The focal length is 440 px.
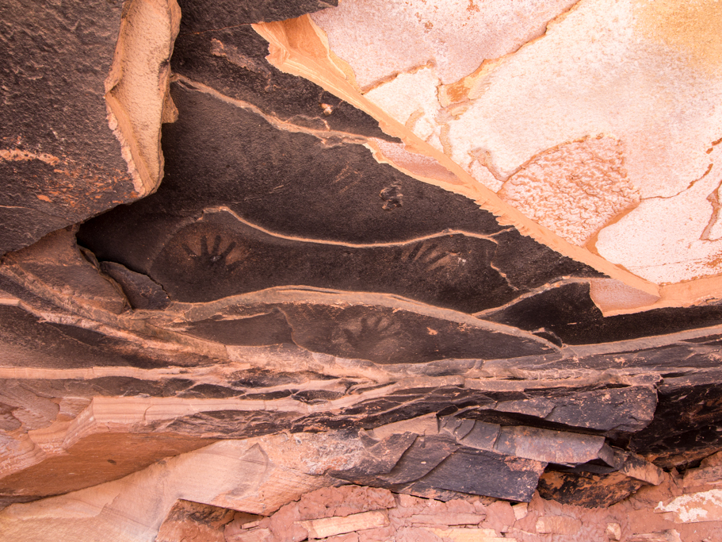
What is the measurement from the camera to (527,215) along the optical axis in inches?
47.7

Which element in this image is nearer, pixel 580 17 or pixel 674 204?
pixel 580 17

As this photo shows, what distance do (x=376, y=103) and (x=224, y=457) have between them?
1.70m

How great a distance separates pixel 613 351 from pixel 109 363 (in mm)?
1750

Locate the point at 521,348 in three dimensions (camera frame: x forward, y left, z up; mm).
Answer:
(1587, -575, -279)

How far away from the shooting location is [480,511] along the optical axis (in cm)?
225

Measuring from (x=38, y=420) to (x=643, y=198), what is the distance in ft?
7.38

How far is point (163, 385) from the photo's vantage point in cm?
164

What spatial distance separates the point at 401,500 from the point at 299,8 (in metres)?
2.17

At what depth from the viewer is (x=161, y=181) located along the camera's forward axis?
1.01 metres

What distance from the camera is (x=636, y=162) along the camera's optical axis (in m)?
1.08

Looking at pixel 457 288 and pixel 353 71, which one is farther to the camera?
pixel 457 288

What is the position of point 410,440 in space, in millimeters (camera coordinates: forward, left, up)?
(2042, -227, -784)

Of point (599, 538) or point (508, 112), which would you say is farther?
point (599, 538)

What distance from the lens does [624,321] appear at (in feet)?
4.80

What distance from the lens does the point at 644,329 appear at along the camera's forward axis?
1.50 meters

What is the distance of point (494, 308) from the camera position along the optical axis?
1.45m

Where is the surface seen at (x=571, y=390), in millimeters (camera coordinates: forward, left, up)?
(1804, -861, -489)

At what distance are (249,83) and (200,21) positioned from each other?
0.14 metres

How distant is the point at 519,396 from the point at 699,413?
0.86 metres

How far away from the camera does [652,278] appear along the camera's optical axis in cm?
135

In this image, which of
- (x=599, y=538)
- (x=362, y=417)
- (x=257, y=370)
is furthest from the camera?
(x=599, y=538)

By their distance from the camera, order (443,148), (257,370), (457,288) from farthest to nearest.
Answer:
(257,370) > (457,288) > (443,148)
